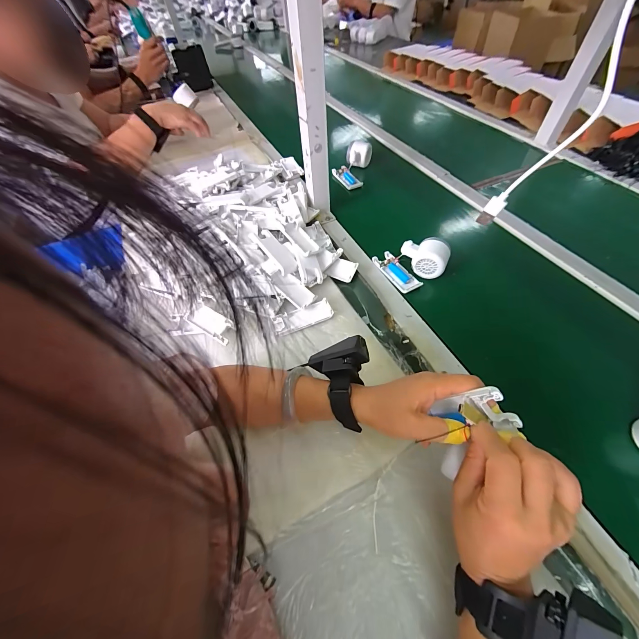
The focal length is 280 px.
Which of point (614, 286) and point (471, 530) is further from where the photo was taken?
point (614, 286)

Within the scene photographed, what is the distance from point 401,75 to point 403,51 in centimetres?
10.3

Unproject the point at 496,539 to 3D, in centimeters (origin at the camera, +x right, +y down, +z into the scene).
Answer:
(13.0, 16.2, 20.8)

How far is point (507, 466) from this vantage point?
0.210 meters

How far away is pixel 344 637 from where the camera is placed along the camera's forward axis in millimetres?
266

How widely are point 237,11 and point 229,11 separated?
0.192 feet

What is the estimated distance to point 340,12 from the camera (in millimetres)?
1838

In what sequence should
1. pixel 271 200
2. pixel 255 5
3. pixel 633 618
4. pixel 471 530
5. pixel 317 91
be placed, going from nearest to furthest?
pixel 471 530 < pixel 633 618 < pixel 317 91 < pixel 271 200 < pixel 255 5

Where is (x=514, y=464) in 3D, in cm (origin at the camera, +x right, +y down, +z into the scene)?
(14.4, 10.8, 21.0)

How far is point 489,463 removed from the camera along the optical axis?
0.217 metres

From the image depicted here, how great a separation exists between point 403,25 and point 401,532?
9.033ft

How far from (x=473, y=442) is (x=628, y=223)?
651mm

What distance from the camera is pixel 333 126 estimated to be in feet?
3.332

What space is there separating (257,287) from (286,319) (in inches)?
3.05

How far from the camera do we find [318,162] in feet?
1.829

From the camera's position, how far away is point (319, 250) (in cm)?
51.7

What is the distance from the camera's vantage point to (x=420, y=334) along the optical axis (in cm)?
45.6

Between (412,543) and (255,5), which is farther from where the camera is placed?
(255,5)

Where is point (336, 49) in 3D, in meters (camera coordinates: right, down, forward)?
(0.092, -1.465, 1.534)

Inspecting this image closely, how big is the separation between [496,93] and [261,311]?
109.6 cm

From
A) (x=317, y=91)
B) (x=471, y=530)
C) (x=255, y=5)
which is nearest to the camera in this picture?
(x=471, y=530)

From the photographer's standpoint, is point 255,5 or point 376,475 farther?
point 255,5

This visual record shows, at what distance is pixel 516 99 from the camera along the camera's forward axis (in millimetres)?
891
